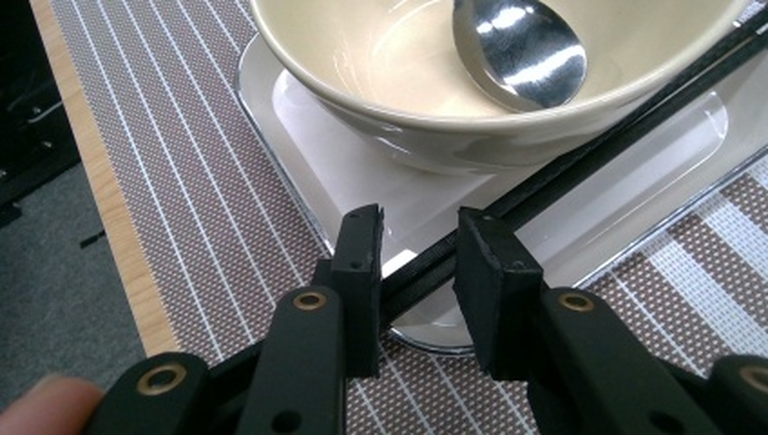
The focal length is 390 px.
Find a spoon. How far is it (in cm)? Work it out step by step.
Pixel: (518, 46)
Opposite edges: (460, 55), (584, 55)
Size in pixels = 584 - 460 = 124 px
True size ≈ 4.0 cm
Distance = focal length * true size / size in pixels = 390 * 4.0 / 124 = 12.6 cm
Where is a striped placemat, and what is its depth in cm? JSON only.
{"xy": [230, 240], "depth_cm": 15.4}
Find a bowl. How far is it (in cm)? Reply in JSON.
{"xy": [366, 49], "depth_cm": 15.0}
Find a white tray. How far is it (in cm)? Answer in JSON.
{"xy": [343, 176], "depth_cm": 15.3}
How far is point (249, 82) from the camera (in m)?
0.159
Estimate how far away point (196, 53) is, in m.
0.191
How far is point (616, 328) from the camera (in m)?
0.063
